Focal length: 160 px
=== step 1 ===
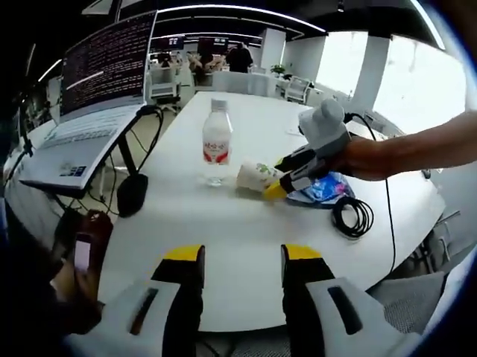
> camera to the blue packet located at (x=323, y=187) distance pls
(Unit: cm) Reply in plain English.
I'd estimate 34.0 centimetres.
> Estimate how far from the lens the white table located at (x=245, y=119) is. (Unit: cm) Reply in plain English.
Looks like 61.9 centimetres.
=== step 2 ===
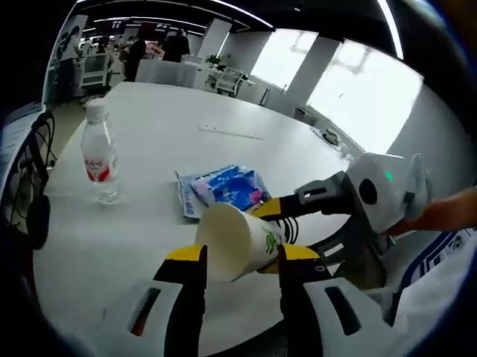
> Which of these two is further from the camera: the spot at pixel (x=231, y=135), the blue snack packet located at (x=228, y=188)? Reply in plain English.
The spot at pixel (x=231, y=135) is deeper.
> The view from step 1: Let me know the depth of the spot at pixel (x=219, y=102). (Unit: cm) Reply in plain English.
It's about 21.8 centimetres away.
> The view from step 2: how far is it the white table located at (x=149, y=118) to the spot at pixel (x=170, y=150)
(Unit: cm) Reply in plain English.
My estimate is 19.4 centimetres.
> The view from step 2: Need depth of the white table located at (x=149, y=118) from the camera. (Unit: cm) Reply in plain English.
Approximately 44.1 centimetres.
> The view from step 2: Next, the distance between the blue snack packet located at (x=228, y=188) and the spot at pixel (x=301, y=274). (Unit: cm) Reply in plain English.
Roughly 25.4 centimetres in a straight line.
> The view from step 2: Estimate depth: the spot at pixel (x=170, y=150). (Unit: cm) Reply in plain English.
The spot at pixel (x=170, y=150) sits about 37.5 centimetres away.
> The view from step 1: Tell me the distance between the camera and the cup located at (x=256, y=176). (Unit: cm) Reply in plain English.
The depth is 28.7 centimetres.
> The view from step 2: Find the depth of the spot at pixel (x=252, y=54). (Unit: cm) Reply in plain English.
Approximately 374.2 centimetres.
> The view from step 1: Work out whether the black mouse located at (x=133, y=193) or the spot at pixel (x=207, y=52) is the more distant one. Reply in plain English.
Farther: the spot at pixel (x=207, y=52)
